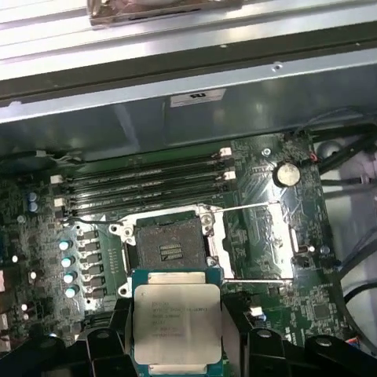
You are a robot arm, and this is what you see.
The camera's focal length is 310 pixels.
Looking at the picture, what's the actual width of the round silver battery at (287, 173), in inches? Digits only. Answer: 1.0
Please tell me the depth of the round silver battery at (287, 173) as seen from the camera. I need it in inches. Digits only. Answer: 10.8
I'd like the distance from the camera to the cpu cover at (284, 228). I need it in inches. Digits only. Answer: 10.9
